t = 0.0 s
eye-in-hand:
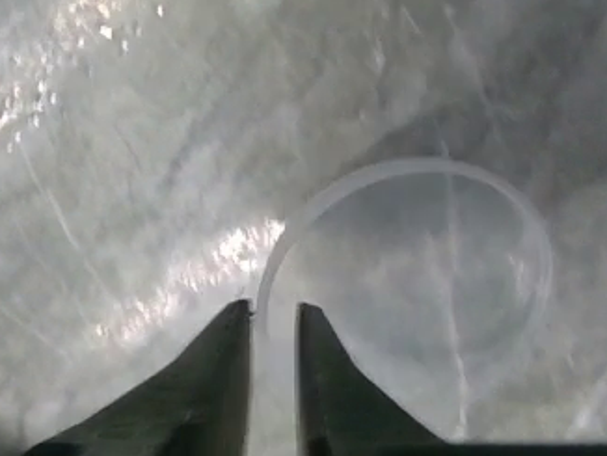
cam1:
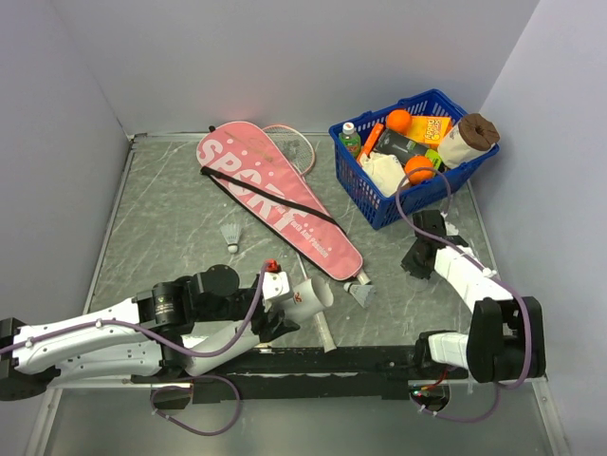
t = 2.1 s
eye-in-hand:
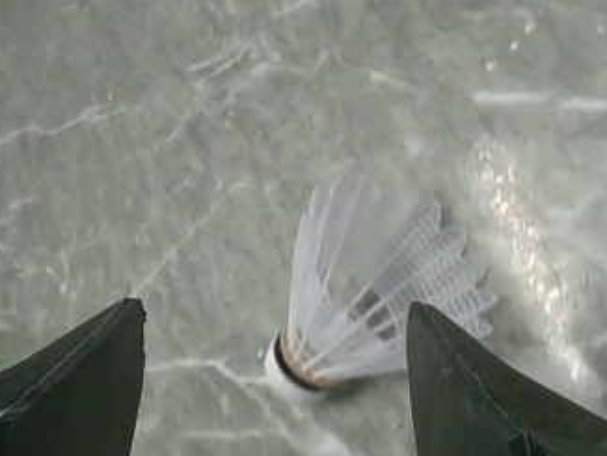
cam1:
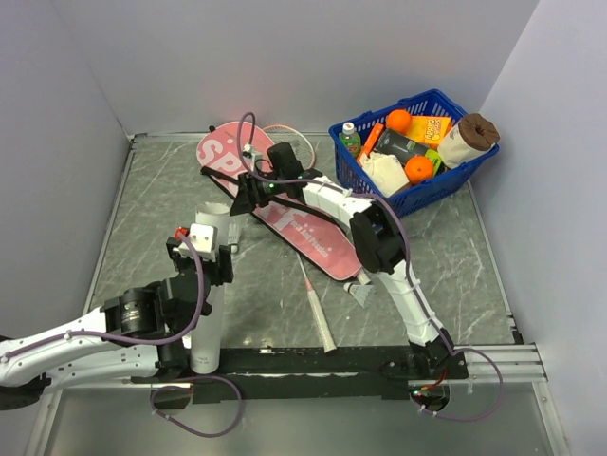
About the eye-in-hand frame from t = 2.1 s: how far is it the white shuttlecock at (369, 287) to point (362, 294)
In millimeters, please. 4 millimeters or so.
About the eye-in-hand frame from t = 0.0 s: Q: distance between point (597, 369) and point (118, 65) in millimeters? Roughly 134 millimeters.
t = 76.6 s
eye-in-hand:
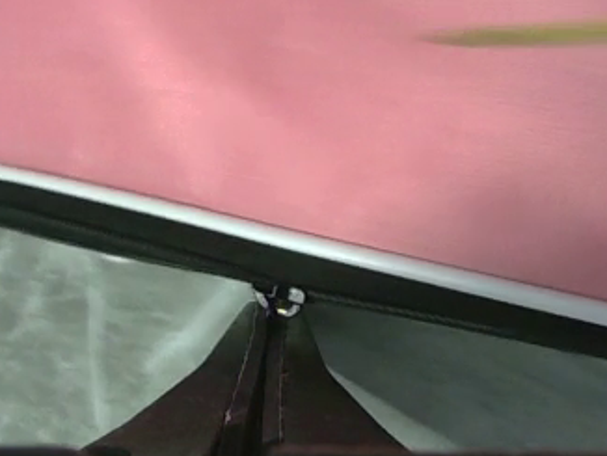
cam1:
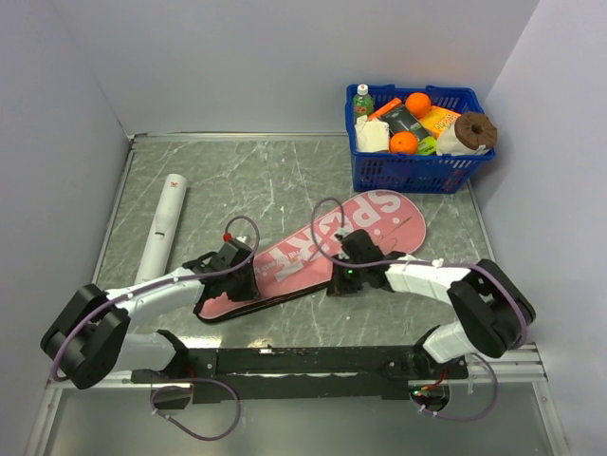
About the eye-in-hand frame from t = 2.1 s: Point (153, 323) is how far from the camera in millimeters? The camera is 334 millimeters from point (153, 323).
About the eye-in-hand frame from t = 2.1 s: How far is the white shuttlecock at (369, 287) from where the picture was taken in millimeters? It's about 244 millimeters away.
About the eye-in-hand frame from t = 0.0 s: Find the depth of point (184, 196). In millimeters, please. About 171 millimeters.
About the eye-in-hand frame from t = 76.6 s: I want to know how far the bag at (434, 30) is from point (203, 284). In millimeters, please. Close to 78 millimeters.
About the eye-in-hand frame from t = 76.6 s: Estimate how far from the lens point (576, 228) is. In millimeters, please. About 106 millimeters.
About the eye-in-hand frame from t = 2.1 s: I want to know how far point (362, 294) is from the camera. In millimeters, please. About 245 millimeters.
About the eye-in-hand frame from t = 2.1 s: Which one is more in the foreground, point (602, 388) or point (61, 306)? Going with point (602, 388).
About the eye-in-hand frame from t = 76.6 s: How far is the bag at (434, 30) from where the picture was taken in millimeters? It's 105 millimeters away.
